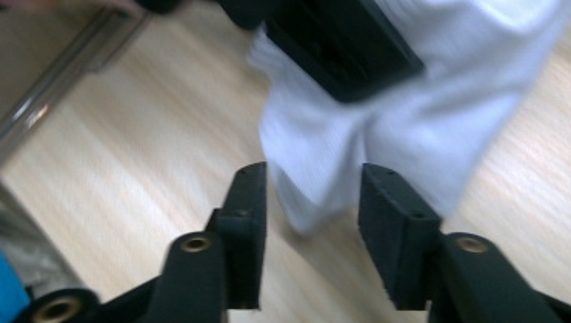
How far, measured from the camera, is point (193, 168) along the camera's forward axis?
0.438 feet

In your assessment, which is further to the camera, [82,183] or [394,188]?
[82,183]

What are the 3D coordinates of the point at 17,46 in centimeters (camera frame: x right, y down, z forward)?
(-12.8, -5.5, 16.0)

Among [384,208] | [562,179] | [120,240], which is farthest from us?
[120,240]

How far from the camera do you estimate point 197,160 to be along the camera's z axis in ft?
0.439

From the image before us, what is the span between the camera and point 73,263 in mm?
133

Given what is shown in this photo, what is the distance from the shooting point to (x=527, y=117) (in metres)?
0.117

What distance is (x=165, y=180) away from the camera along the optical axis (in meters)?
0.134

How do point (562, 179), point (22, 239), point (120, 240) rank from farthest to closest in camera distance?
point (22, 239)
point (120, 240)
point (562, 179)

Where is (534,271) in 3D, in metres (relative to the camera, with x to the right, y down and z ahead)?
(0.081, 0.036, 0.107)

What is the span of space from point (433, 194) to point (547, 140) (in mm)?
55

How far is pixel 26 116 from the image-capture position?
0.489ft

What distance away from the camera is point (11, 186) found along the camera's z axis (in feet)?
0.475

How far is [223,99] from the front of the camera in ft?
0.452

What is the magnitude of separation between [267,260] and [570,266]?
100mm

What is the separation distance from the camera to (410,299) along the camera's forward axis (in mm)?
67

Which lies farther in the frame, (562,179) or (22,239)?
(22,239)

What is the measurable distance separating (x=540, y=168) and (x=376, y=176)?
0.072 meters

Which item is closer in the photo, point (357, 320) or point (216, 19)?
point (357, 320)

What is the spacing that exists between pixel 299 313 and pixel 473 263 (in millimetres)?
74

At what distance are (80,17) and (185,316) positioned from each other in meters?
0.164

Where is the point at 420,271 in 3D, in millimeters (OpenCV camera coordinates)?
(27, 22, 66)

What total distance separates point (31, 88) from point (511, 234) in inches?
8.02
